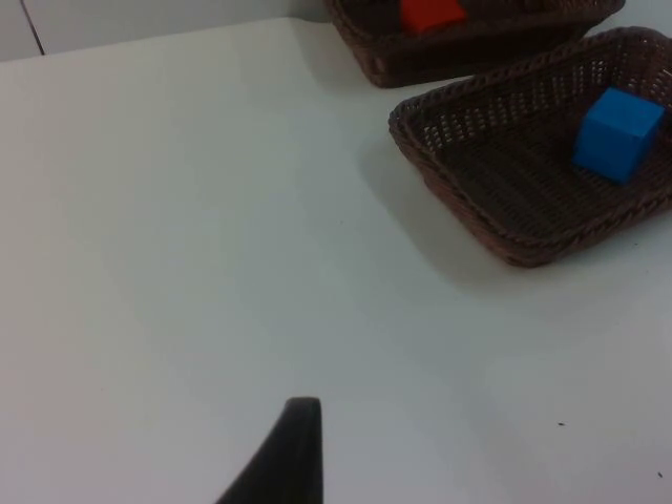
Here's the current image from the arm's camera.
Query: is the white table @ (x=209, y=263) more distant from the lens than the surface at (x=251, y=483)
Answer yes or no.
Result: Yes.
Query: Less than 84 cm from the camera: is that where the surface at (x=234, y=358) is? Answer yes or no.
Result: Yes.
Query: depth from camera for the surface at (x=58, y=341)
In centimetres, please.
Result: About 46.2 cm.
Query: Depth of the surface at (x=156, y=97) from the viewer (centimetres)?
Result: About 65.1 cm.
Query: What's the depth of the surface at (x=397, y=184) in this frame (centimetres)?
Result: About 56.8 cm.
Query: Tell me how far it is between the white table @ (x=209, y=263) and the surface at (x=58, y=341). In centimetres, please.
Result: About 12.2 cm.
